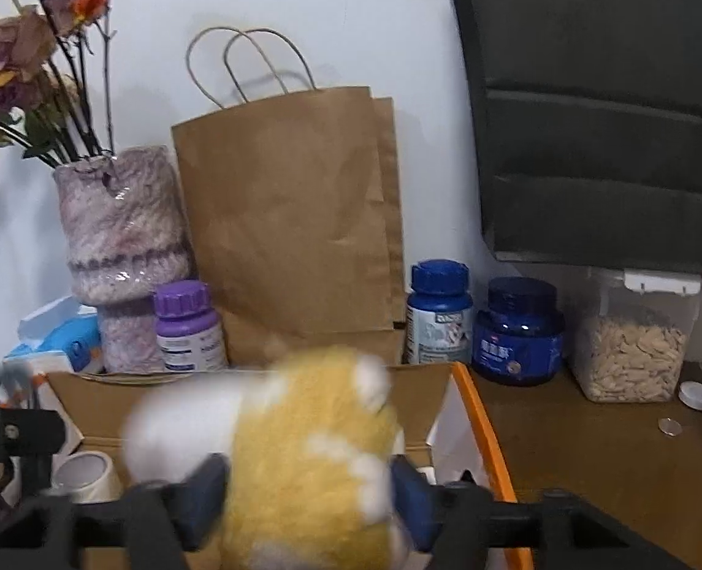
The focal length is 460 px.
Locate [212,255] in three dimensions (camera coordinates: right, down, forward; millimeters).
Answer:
(-137, -32, 442)

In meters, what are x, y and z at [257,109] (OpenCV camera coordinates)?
(-0.079, -0.159, 0.381)

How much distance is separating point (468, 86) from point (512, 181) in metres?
0.134

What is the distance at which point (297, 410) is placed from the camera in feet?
0.388

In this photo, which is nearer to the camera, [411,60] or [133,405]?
[133,405]

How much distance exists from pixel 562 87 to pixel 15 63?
0.428 metres

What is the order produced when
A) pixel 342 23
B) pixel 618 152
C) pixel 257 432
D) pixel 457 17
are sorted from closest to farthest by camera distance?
pixel 257 432 → pixel 618 152 → pixel 457 17 → pixel 342 23

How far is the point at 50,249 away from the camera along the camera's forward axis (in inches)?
22.01

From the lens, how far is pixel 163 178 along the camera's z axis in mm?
421

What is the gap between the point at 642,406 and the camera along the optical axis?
0.342 m

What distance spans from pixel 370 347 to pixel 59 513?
1.166 feet

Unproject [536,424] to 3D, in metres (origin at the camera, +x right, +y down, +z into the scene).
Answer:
(0.152, 0.107, 0.334)

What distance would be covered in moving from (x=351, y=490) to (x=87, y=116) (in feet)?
1.304

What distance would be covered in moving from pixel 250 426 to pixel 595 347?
0.331 meters

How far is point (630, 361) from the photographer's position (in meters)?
0.337

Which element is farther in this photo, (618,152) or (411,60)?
(411,60)

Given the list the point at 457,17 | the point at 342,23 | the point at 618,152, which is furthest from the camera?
the point at 342,23

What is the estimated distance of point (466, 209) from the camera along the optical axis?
0.441 metres

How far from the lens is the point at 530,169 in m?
0.310

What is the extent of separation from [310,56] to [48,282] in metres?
0.491

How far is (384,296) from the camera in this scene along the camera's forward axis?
0.406 m

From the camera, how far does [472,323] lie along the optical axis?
422 millimetres

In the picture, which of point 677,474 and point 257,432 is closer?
point 257,432
